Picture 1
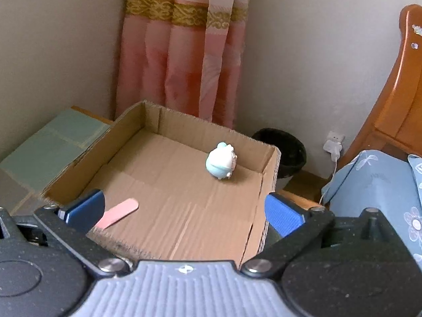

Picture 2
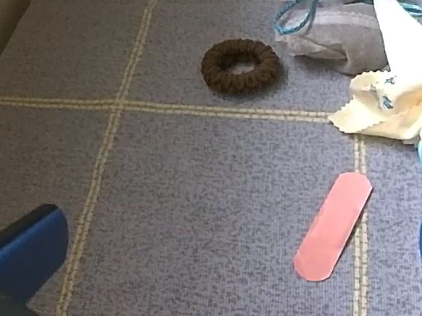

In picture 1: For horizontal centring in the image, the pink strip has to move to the right.
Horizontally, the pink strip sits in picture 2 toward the right.
